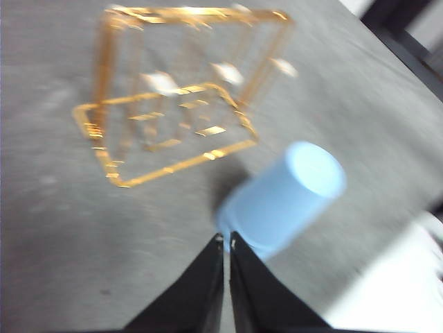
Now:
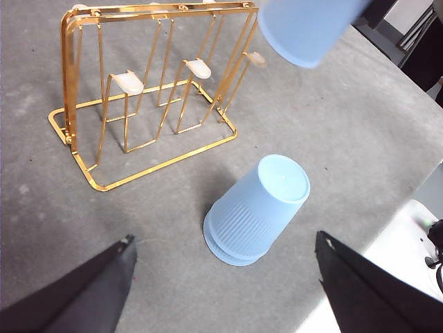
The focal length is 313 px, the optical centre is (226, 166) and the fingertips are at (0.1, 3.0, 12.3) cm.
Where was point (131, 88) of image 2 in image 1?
[164, 87]
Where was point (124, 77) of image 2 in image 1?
[155, 76]
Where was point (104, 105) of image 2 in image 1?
[134, 103]
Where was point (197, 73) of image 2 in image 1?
[227, 78]
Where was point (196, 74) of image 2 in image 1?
[226, 79]
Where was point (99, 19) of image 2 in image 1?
[138, 20]
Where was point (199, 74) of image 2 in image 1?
[228, 78]
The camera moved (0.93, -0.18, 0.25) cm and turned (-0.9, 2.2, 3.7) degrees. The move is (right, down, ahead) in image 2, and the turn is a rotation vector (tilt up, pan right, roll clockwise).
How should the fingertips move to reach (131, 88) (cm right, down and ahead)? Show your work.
In image 1: (164, 87)
Lens distortion: small, but the shift is too small to rely on once the turn is undone
Estimated depth ≈ 26.7 cm
Right of the camera = (x - centre x) · depth / focal length = (131 - 226) · 26.7 / 313 = -8.1 cm
Down from the camera = (y - centre y) · depth / focal length = (88 - 166) · 26.7 / 313 = -6.7 cm
Offset = (right, down, depth) - fingertips = (-8.1, -6.7, 26.7) - (0.1, 3.0, 12.3) = (-8.2, -9.7, 14.4) cm
Between the fingers? no
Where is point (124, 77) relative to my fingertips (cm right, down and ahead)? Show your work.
In image 1: (155, 76)
Lens distortion: small
Corrected for the turn = (155, 76) rotated by (0.9, -2.2, -3.7) degrees = (136, 75)
Disparity in x = 136 - 124 = 12 px
Pixels from centre = 136 - 226 = -90 px
Depth = (focal length · move right - pixels from centre · move ahead) / disparity = (313 · 0.93 - (-90) · 0.25) / 12 = (291.09 - (-22.5)) / 12 = 313.59 / 12 = 26.1 cm
Right of the camera = (x - centre x) · depth / focal length = (124 - 226) · 26.1 / 313 = -8.5 cm
Down from the camera = (y - centre y) · depth / focal length = (77 - 166) · 26.1 / 313 = -7.4 cm
Offset = (right, down, depth) - fingertips = (-8.5, -7.4, 26.1) - (0.1, 3.0, 12.3) = (-8.6, -10.4, 13.8) cm
Between the fingers? no
